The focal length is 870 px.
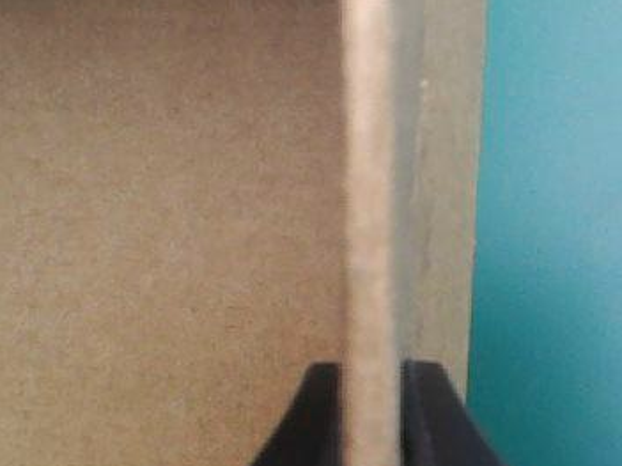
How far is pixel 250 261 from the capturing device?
181 millimetres

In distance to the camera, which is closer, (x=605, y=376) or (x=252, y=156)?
(x=252, y=156)

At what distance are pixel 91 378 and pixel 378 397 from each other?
0.120 meters

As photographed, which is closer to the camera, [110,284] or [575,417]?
[110,284]

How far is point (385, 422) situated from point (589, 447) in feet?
0.831

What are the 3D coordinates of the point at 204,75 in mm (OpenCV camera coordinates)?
(-22, -32, 179)

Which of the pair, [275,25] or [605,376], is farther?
[605,376]

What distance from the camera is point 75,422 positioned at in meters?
0.192

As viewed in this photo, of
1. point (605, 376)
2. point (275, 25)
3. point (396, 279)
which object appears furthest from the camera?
point (605, 376)

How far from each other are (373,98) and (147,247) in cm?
11.6

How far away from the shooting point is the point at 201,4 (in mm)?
177

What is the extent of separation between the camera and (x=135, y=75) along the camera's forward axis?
0.182 m

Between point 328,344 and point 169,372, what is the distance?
3.4 cm

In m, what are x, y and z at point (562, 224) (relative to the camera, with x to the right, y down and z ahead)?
(0.098, -0.003, 0.336)

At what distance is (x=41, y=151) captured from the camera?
0.188 metres

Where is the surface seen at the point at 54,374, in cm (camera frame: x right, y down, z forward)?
(-5.4, 3.0, 19.2)

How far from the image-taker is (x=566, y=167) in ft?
1.117

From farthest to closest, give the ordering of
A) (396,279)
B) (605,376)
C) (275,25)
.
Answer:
(605,376) → (275,25) → (396,279)

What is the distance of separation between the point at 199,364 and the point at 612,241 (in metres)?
0.199

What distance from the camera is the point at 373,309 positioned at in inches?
3.17

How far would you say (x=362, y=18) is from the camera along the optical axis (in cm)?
7.6

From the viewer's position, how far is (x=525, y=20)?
1.188 ft

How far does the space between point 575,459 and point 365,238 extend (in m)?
0.264
